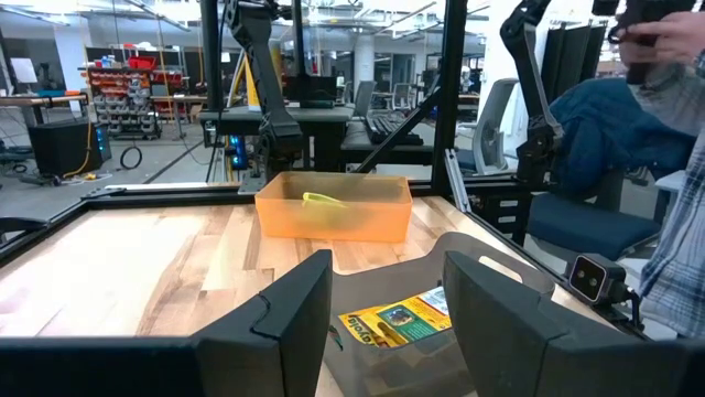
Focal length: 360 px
camera-to-pixel [129, 104] minus camera-to-pixel [325, 118]? Answer in a sentence.
Answer: It's 3.12 meters deeper.
So how far away from us is pixel [195, 286] in this picture? Tell me briefly.
Answer: 0.45 meters, roughly.
Estimate how far from the lens pixel [578, 132] is. Tell me briefly.
Answer: About 1.48 meters from the camera.
